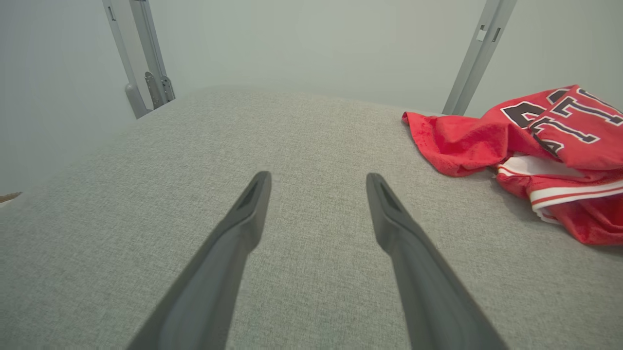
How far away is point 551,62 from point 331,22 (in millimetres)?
606

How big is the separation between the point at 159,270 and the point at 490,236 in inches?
11.09

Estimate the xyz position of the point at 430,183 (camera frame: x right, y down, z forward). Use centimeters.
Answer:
(13.1, 1.8, 25.9)

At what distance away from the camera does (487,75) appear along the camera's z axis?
0.66 m

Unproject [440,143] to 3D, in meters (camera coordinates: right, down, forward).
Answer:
(0.170, -0.032, 0.307)

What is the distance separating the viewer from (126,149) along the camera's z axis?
11.39 inches

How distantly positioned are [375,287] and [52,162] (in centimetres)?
79.3

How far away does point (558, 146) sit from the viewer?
0.22 metres

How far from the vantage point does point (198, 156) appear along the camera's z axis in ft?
0.91

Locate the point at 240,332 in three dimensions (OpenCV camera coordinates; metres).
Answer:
(-0.046, 0.110, 0.154)

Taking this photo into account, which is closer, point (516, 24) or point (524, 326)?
point (524, 326)

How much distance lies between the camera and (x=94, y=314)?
157mm

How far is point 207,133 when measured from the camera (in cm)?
31.9

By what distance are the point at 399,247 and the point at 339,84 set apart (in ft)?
2.44

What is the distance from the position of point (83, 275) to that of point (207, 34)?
777 millimetres

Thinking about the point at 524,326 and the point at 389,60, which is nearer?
the point at 524,326

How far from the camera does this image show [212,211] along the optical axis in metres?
0.22

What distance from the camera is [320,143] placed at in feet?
1.01

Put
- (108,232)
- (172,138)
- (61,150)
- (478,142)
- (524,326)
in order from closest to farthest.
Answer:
(524,326), (108,232), (478,142), (172,138), (61,150)

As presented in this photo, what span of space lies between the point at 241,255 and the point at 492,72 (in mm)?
847

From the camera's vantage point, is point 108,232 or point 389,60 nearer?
point 108,232

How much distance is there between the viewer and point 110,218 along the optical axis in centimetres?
20.8

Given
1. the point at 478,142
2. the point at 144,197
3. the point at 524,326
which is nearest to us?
the point at 524,326
